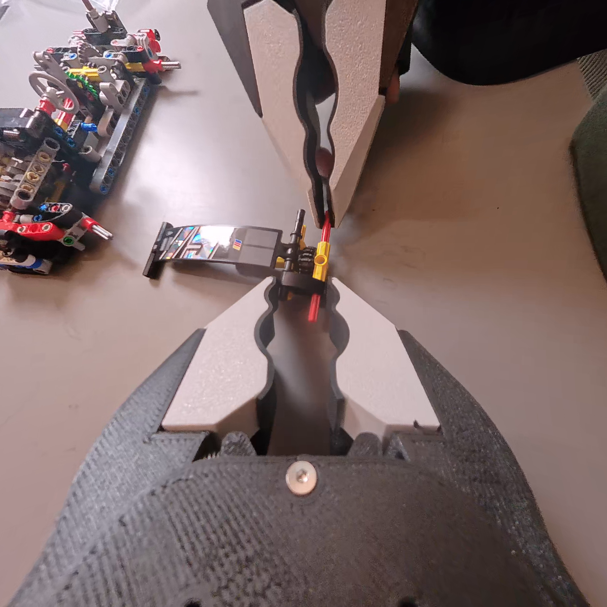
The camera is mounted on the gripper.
Q: Please tell me the depth of the surface at (9, 488) as seen from the camera.
A) 63.9 cm
B) 13.6 cm
C) 29.5 cm
D) 6.3 cm
A: B
Q: Is the surface at (464, 290) less than 11 cm out from the lens?
A) Yes
B) No
A: B
Q: Estimate the camera's range to the surface at (485, 14).
A) 8.4 cm
B) 19.5 cm
C) 29.7 cm
D) 12.8 cm
A: B
